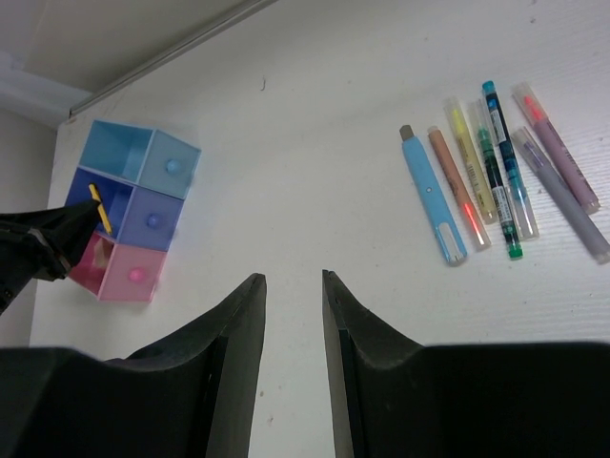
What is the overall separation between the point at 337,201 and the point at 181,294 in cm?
24.5

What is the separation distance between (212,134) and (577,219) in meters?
0.428

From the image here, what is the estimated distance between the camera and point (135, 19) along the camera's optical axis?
593 mm

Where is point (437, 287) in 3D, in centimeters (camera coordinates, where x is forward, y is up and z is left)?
(32.3, -4.8, -11.2)

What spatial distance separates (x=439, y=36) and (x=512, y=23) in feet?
0.207

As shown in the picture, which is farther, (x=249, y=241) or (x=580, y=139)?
(x=249, y=241)

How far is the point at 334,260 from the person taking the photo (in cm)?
38.1

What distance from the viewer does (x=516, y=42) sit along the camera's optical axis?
0.327m

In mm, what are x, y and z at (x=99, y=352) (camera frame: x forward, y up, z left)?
(556, -180, 309)

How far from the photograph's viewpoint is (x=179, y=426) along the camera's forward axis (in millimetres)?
57

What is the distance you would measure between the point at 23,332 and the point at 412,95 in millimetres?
795

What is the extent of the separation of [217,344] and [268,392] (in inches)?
13.58

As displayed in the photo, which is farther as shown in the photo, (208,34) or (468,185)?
(208,34)

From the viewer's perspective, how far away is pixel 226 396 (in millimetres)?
81

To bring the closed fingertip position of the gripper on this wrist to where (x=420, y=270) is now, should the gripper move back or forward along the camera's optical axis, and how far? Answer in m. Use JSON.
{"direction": "forward", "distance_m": 0.184}

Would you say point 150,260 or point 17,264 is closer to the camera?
point 17,264

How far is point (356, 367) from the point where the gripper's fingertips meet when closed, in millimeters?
93

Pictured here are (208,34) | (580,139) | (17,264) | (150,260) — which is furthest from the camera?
(208,34)

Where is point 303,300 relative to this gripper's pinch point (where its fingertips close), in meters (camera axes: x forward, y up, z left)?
(0.242, -0.051, -0.002)

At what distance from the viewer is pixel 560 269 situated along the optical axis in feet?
0.915

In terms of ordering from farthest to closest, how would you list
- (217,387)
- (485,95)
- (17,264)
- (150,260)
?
(150,260) → (17,264) → (485,95) → (217,387)

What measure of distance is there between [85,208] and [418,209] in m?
0.393

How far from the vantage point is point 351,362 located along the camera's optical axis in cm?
6.5

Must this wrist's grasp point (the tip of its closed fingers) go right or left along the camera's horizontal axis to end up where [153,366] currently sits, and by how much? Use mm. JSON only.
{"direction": "left", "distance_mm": 19}

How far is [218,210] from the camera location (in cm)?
48.2

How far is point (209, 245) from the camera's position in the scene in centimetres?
47.8

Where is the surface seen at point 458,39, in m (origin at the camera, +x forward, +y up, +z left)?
(0.356, 0.183, -0.145)
